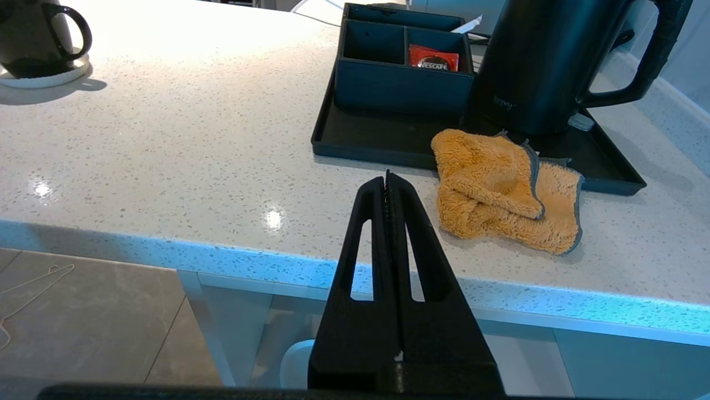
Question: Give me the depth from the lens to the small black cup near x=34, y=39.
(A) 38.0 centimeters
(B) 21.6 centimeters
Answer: A

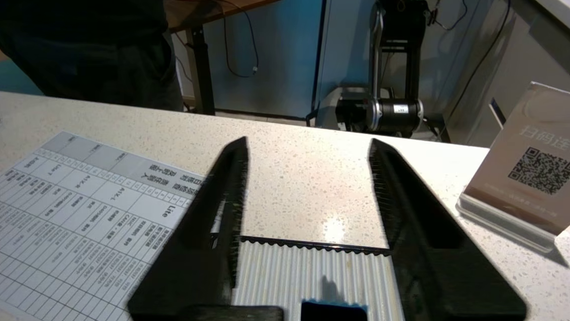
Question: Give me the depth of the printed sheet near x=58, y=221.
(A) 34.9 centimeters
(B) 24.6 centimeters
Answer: A

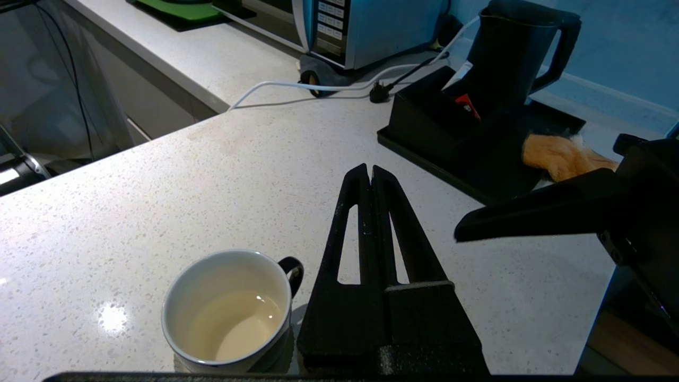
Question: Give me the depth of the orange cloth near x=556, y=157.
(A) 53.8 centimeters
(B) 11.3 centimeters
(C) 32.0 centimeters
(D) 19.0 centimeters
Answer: A

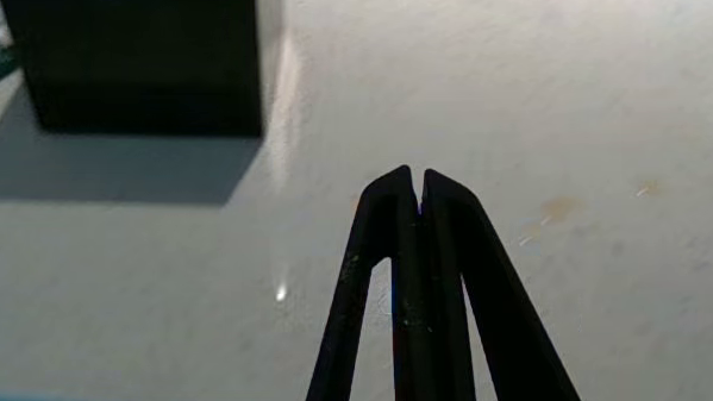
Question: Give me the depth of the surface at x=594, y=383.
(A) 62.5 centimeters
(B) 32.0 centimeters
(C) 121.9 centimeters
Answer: B

